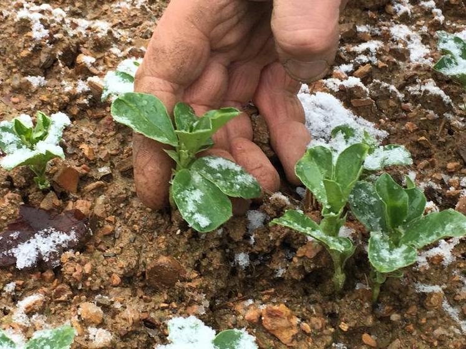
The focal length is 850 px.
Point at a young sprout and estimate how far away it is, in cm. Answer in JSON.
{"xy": [338, 187], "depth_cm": 32.3}
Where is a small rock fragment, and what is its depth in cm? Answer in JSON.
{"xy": [280, 322], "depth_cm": 33.9}
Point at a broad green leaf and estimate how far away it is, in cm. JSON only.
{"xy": [312, 230], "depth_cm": 32.6}
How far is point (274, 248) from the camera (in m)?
0.37
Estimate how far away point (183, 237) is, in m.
0.36
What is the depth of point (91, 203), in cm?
37.9
